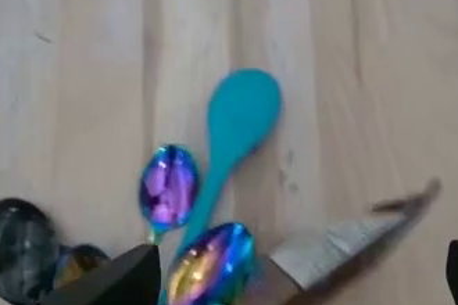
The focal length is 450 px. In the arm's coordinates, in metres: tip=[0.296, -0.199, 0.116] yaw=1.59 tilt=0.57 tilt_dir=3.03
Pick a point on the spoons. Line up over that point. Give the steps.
Spoons: at (193, 250)
Spot straight below the gripper: (261, 266)
Offset right in the picture ≈ -0.034 m
Offset up in the picture ≈ 0.008 m
Picture right, in the arm's axes = (cos(yaw), sin(yaw)) = (cos(1.59), sin(1.59)) = (-0.019, 1.000)
Picture up, in the arm's axes = (-sin(yaw), cos(yaw)) = (-1.000, -0.019)
Move = offset right × picture right + offset up × picture up = -0.034 × (-0.019, 1.000) + 0.008 × (-1.000, -0.019) = (-0.007, -0.034) m
New position = tip + move = (0.296, -0.199) + (-0.007, -0.034) = (0.289, -0.233) m
Distance to move = √((-0.007)² + (-0.034)²) = 0.035 m
Lined up to begin with (within 0.02 m)? 0.035 ≥ 0.02, so no
